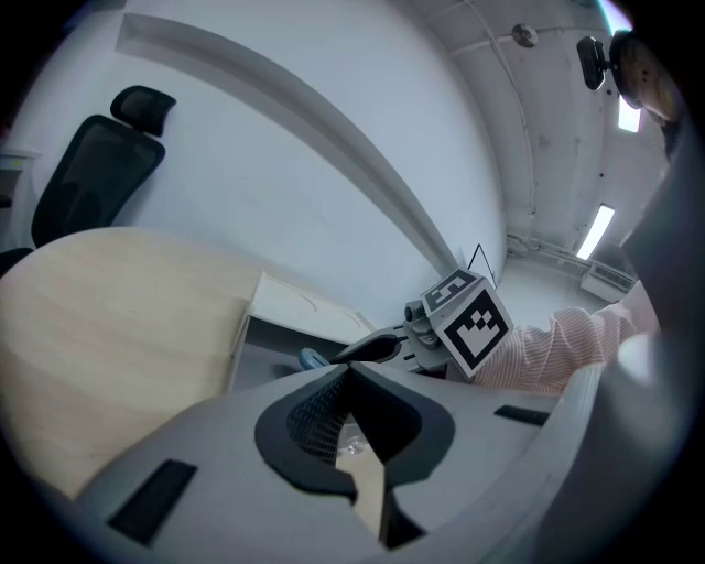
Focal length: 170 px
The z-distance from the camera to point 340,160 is 31 inches.
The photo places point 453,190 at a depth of 44 inches.
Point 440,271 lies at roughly 65 inches from the camera.
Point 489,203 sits 64 inches from the camera.
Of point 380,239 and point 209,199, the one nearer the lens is point 209,199.
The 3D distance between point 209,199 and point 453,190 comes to 63 inches.
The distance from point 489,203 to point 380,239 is 70 inches.
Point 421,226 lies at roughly 49 inches from the camera.
